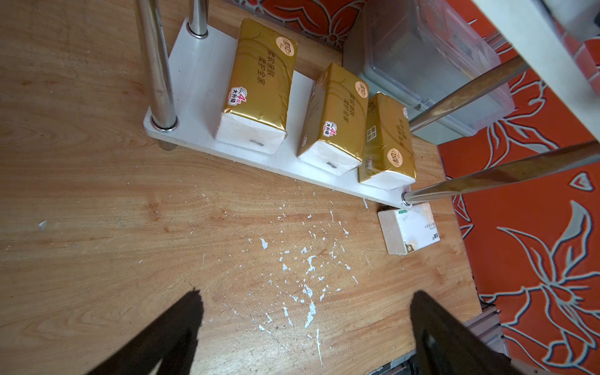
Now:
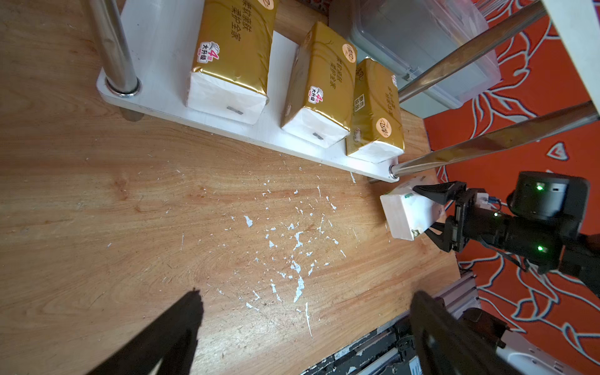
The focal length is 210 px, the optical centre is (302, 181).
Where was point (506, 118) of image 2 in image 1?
[523, 146]
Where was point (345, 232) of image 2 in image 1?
[357, 258]
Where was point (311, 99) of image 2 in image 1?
[326, 133]
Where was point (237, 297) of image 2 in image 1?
[251, 319]
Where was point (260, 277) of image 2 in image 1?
[273, 299]
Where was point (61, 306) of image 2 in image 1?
[96, 316]
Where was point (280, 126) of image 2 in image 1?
[297, 155]
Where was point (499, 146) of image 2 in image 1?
[512, 179]
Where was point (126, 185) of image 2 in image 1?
[158, 207]
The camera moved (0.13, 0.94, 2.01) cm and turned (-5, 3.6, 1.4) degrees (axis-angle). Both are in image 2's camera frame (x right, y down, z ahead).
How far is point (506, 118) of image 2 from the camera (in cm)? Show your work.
In image 1: (523, 146)
Lens distortion: small
Without the rotation = (523, 146) rotated by (5, -3.6, -1.4) degrees = (500, 125)
Disparity in y = 125 − 118 = 7 px, too small to triangulate
Depth by eye ≈ 60.3 cm
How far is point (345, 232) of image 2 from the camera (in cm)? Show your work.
In image 1: (357, 258)
Lens distortion: small
Without the rotation = (357, 258) rotated by (5, -3.6, -1.4) degrees = (343, 236)
Disparity in y = 236 − 232 = 4 px, too small to triangulate
Depth by eye ≈ 43.6 cm
